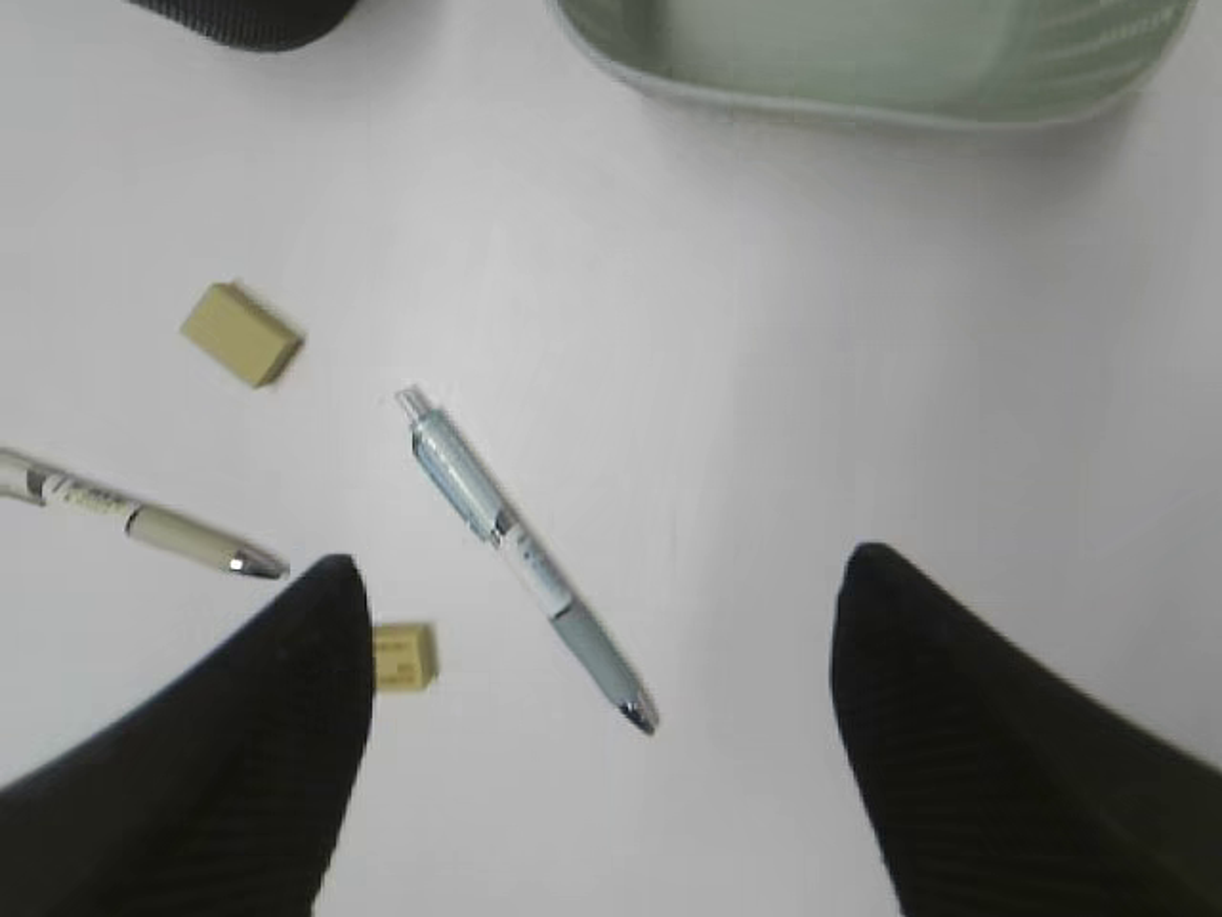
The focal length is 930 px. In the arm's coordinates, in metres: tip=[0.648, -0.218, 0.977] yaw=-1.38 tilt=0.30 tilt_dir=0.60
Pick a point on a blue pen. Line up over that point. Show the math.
Blue pen: at (526, 554)
Going straight down, the gripper lands at: (665, 410)
Offset right in the image ≈ -0.048 m
Offset up in the image ≈ -0.051 m
Image right, in the arm's axes = (cos(yaw), sin(yaw)) = (cos(-1.38), sin(-1.38)) = (0.190, -0.982)
Image up, in the arm's axes = (-sin(yaw), cos(yaw)) = (0.982, 0.190)
Move = offset right * image right + offset up * image up = -0.048 * (0.190, -0.982) + (-0.051) * (0.982, 0.190) = (-0.059, 0.037) m
Target = tip + move = (0.648, -0.218) + (-0.059, 0.037) = (0.589, -0.181) m
Length of the move = sqrt((-0.059)^2 + 0.037^2) = 0.070 m
Lined up already (within 0.02 m)? 0.070 >= 0.02, so no
